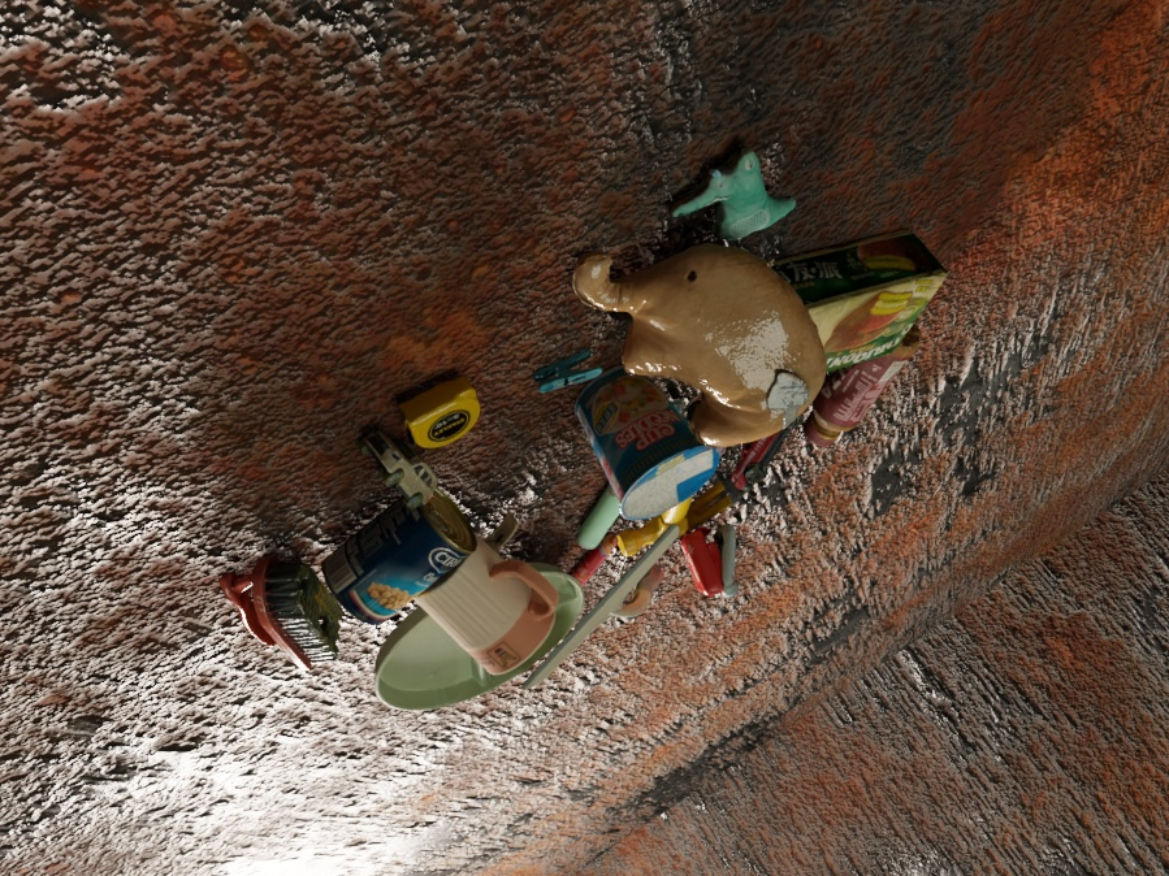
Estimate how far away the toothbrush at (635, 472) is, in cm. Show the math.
Edges: (594, 382), (593, 548)
True span across the view ≈ 16.6 cm
Span in the image = √((594 - 593)² + (548 - 382)²) = 166 px
Focal length ≈ 1190 px
Distance from the camera = focal length · true span / span in the image = 1190 · 16.6 / 166 = 119.0 cm
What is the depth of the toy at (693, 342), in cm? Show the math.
Edges: (589, 254), (782, 430)
True span across the view ≈ 20.1 cm
Span in the image = √((782 - 589)² + (430 - 254)²) = 261 px
Distance from the camera = focal length · true span / span in the image = 1190 · 20.1 / 261 = 91.6 cm
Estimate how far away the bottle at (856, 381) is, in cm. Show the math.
Edges: (914, 327), (819, 447)
True span across the view ≈ 16.3 cm
Span in the image = √((914 - 819)² + (447 - 327)²) = 153 px
Distance from the camera = focal length · true span / span in the image = 1190 · 16.3 / 153 = 126.8 cm
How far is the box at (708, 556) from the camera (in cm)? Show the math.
Edges: (705, 527), (705, 597)
True span across the view ≈ 8.0 cm
Span in the image = 597 - 527 = 70 px
Distance from the camera = focal length · true span / span in the image = 1190 · 8.0 / 70 = 136.0 cm
